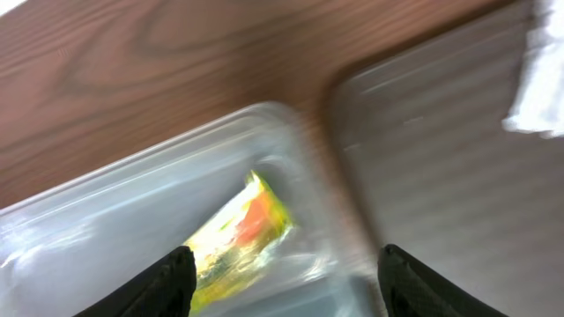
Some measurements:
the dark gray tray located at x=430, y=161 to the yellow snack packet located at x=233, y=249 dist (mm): 168
